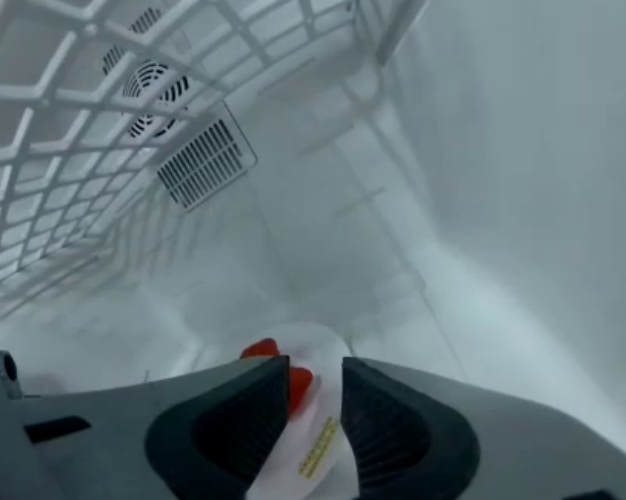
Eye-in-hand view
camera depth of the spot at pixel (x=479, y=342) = 115 mm
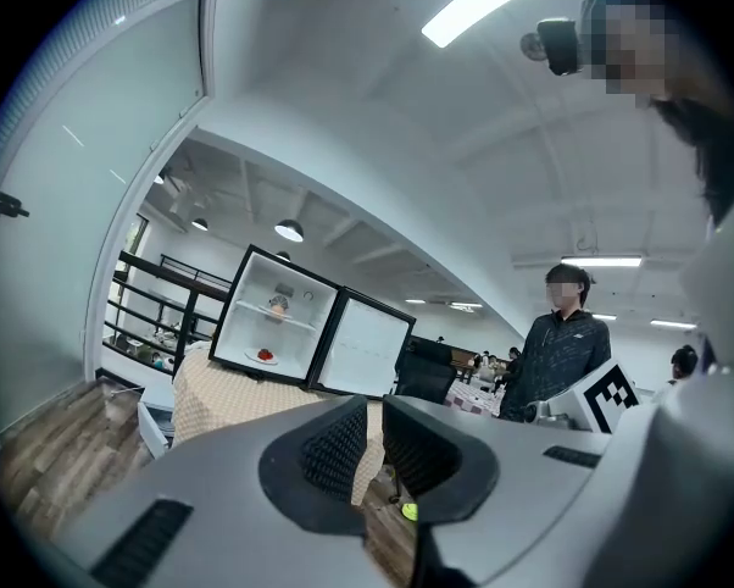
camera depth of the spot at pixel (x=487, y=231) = 2964 mm
